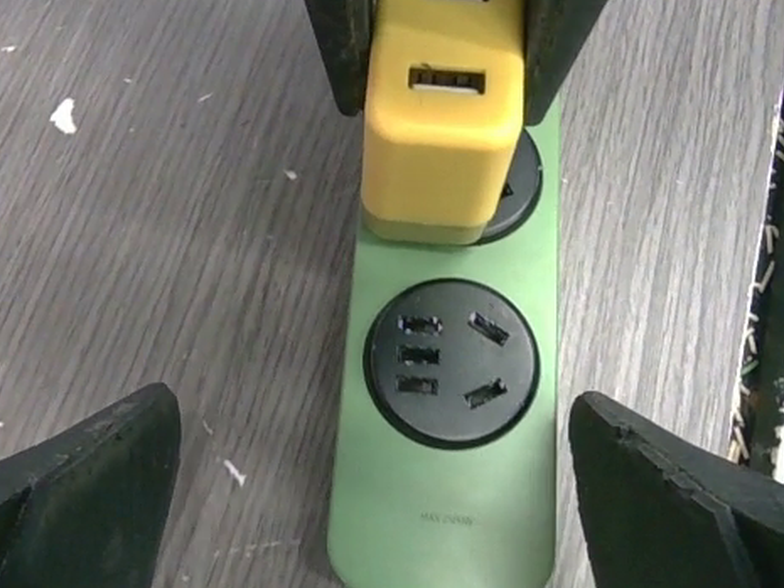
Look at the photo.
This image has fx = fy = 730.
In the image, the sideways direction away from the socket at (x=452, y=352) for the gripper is left.
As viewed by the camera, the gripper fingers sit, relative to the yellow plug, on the left.
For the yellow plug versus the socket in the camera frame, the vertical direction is up.
